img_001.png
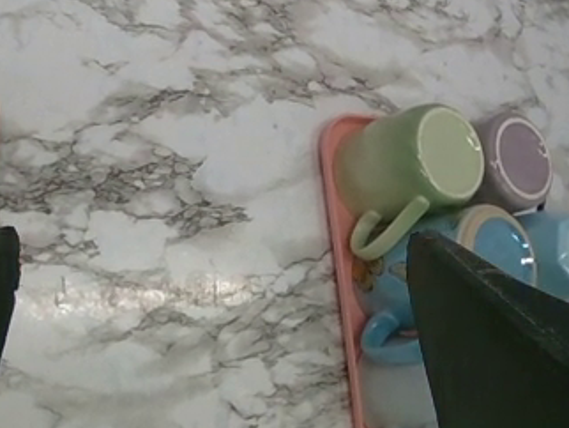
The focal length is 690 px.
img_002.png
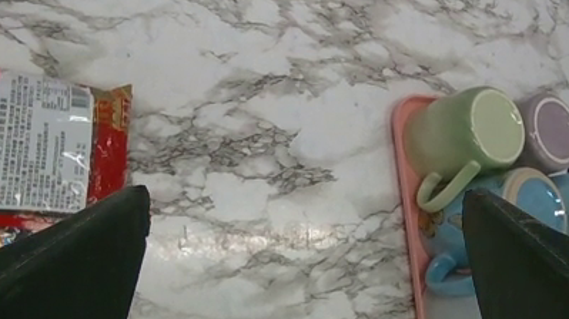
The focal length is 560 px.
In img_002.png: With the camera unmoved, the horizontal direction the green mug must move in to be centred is left.
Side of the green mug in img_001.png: right.
